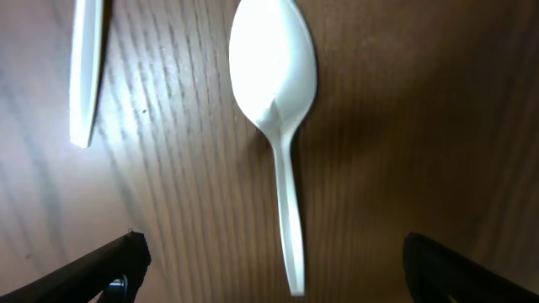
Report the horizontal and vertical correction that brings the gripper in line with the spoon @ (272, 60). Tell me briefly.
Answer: That's 0.1 cm right and 5.6 cm up.
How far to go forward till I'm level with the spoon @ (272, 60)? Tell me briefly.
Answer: Estimated 5.0 cm.
